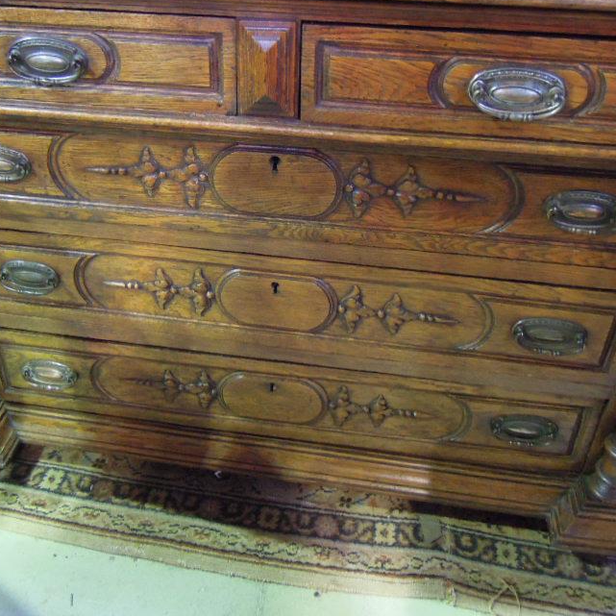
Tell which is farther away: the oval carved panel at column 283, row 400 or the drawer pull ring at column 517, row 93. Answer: the oval carved panel
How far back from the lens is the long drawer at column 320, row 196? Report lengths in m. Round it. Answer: 1.2 m
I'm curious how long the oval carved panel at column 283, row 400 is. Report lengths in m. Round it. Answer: 0.6 m
